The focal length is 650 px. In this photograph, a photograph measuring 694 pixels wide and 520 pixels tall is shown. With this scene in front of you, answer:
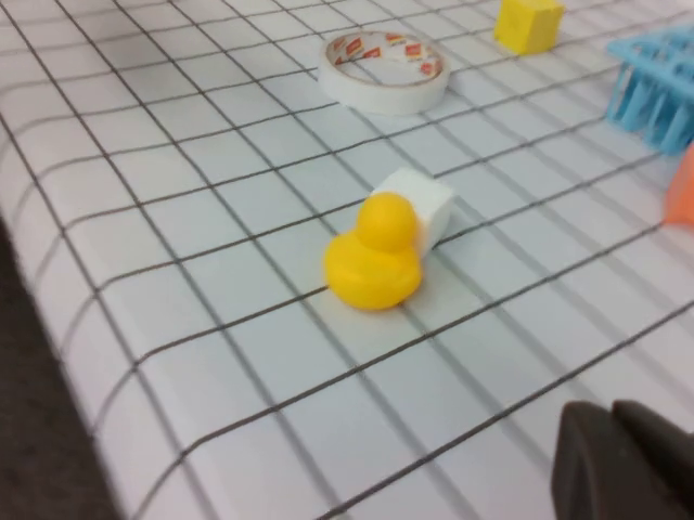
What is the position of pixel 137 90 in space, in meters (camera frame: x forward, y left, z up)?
(0.407, 0.124, 0.110)

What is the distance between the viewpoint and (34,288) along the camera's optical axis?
318mm

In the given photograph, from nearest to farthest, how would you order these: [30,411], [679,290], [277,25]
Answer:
[679,290], [277,25], [30,411]

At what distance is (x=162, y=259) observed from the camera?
30.6 centimetres

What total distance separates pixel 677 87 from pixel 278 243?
0.871 ft

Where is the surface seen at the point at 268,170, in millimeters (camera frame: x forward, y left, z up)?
(366, 39, 54)

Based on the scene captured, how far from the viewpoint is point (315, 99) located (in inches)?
16.85

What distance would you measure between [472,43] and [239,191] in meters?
0.261

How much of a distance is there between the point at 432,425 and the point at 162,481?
105 mm

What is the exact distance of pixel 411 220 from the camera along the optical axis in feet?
0.973

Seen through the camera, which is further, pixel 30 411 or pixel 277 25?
pixel 30 411

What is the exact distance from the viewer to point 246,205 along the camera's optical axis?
1.119 feet

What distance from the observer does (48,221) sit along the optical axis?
12.68 inches

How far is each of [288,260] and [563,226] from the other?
0.156 metres

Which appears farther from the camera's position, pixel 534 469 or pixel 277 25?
pixel 277 25

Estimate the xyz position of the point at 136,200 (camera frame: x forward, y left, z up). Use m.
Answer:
(0.332, 0.102, 0.034)

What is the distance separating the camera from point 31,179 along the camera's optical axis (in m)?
0.341

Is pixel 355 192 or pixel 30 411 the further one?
pixel 30 411

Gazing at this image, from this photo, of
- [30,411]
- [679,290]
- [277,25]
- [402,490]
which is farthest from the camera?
[30,411]

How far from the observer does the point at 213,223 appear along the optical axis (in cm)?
32.8

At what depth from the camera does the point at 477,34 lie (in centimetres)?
52.1

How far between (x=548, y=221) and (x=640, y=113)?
0.442ft

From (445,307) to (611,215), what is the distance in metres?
0.134
